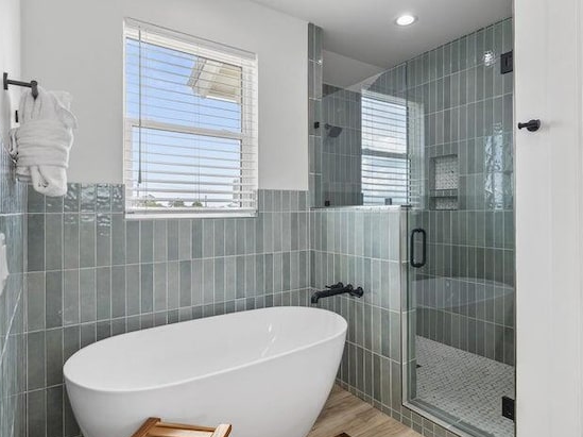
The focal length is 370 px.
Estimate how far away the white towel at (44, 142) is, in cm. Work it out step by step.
Edges: (53, 90), (38, 193)
Real span ≈ 34.0 cm
Span in the image = √((53 − 38)² + (193 − 90)²) = 104 px
Distance = focal length × real span ÷ span in the image = 370 × 34.0 ÷ 104 = 121.0 cm
